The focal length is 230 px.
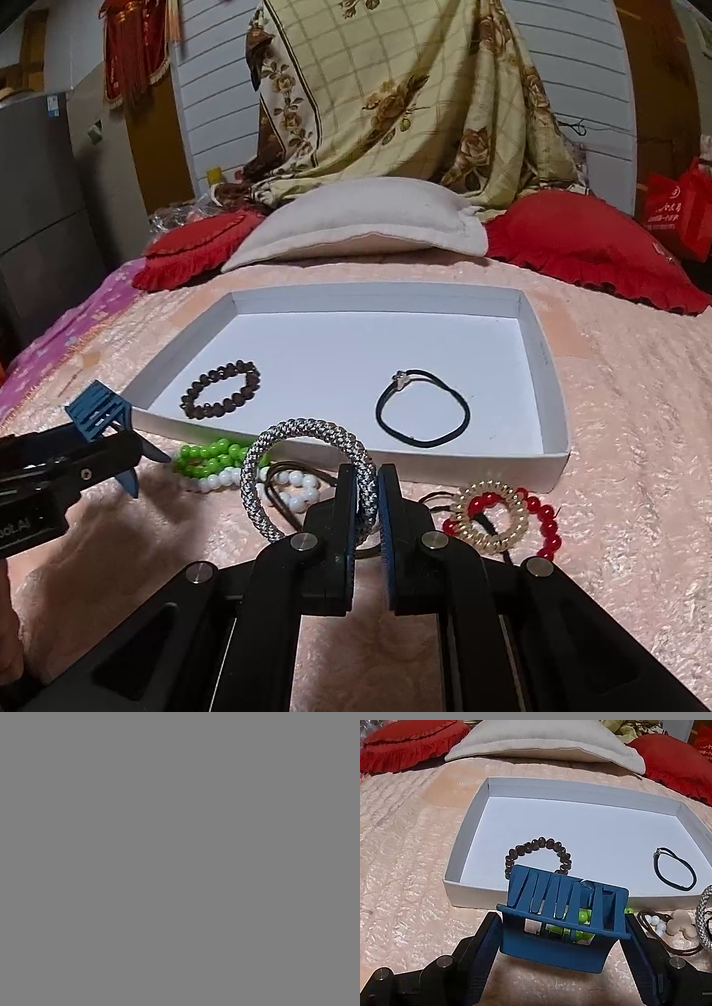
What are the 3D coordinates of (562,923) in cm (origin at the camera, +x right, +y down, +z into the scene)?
(1.1, 2.6, 9.6)

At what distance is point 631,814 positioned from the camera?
33.5cm

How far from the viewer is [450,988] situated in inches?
2.66

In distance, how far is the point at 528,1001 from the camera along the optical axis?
14.0 cm

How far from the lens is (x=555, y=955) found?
0.378ft

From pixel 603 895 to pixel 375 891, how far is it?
0.22 m

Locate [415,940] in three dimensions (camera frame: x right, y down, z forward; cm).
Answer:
(-10.2, 6.4, 16.5)

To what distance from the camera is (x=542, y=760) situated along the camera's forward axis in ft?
1.55

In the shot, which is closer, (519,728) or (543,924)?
(543,924)

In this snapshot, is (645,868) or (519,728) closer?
(645,868)

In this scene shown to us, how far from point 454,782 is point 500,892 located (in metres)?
0.27

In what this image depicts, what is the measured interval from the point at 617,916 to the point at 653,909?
12.4 centimetres

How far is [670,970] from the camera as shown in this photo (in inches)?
2.57

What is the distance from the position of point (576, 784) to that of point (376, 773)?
458mm

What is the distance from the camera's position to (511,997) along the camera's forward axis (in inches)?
5.58

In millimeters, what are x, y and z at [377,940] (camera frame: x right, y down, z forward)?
(-143, 67, 159)

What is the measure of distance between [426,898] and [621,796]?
0.31 meters

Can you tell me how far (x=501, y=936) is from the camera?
0.374 ft

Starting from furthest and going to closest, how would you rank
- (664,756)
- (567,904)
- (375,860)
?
(664,756)
(375,860)
(567,904)

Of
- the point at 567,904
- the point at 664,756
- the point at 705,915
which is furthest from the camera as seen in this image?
the point at 664,756

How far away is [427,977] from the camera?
0.220 feet

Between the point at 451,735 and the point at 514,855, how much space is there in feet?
1.28

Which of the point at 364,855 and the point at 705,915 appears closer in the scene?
the point at 705,915
